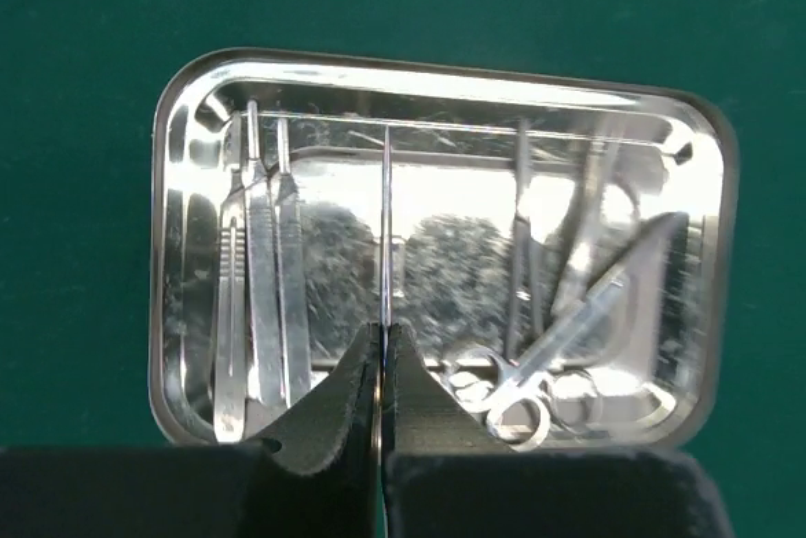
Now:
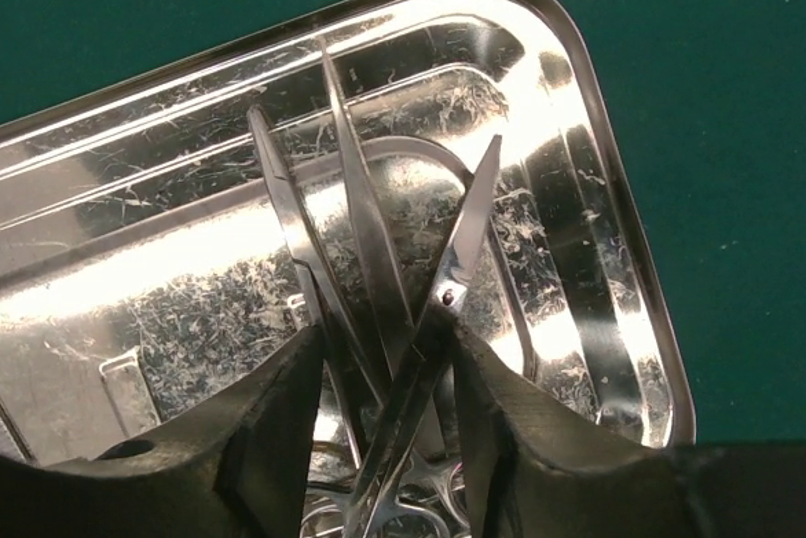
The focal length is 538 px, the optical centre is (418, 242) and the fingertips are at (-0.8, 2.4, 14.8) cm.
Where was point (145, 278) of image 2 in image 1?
[433, 190]
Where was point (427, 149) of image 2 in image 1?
[623, 184]
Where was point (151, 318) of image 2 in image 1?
[427, 217]
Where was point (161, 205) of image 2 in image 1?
[460, 149]
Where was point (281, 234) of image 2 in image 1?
[515, 199]
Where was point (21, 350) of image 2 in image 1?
[332, 203]
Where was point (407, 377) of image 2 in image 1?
[569, 312]
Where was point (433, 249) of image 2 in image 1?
[605, 245]
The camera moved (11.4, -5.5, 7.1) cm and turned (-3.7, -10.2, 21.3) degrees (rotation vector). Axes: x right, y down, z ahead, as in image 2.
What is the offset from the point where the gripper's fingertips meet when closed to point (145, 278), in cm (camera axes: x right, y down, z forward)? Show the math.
In image 1: (433, 190)
Lens distortion: small
Corrected for the turn = (433, 190) rotated by (3.7, 10.2, -21.3) degrees = (501, 134)
Shift in x = 501 - 145 = 356 px
Pixels from centre = 501 - 418 = 83 px
Depth = (focal length · move right - pixels from centre · move ahead) / shift = (538 · 11.4 - 83 · 7.1) / 356 = (6133.2 - 589.3) / 356 = 5543.9 / 356 = 15.6 cm
Right of the camera = (x - centre x) · depth / focal length = (145 - 418) · 15.6 / 538 = -7.9 cm
Down from the camera = (y - centre y) · depth / focal length = (278 - 242) · 15.6 / 538 = 1.0 cm
From the fingertips = (right, down, depth) - fingertips = (-7.9, 1.0, 15.6) - (-0.8, 2.4, 14.8) = (-7.1, -1.4, 0.8) cm
If I closed now, would that point be between the fingertips? no
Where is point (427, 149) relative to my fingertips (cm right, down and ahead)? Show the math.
In image 1: (623, 184)
Lens distortion: small
Corrected for the turn = (623, 184) rotated by (3.7, 10.2, -21.3) degrees = (697, 46)
Shift in x = 697 - 427 = 270 px
Pixels from centre = 697 - 418 = 279 px
Depth = (focal length · move right - pixels from centre · move ahead) / shift = (538 · 11.4 - 279 · 7.1) / 270 = (6133.2 - 1980.9) / 270 = 4152.3 / 270 = 15.4 cm
Right of the camera = (x - centre x) · depth / focal length = (427 - 418) · 15.4 / 538 = 0.3 cm
Down from the camera = (y - centre y) · depth / focal length = (149 - 242) · 15.4 / 538 = -2.7 cm
From the fingertips = (right, down, depth) - fingertips = (0.3, -2.7, 15.4) - (-0.8, 2.4, 14.8) = (1.1, -5.1, 0.6) cm
If I closed now, would that point be between the fingertips? no
